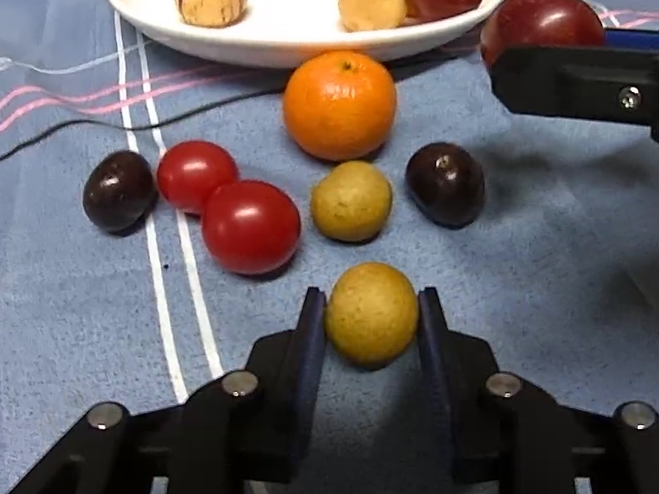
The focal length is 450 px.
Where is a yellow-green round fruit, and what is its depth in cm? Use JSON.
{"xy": [371, 313], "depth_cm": 11.2}
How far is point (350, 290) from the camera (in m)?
0.115
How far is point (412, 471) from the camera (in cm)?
10.8
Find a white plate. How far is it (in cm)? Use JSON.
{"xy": [290, 23], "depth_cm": 23.9}
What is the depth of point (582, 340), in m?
0.136
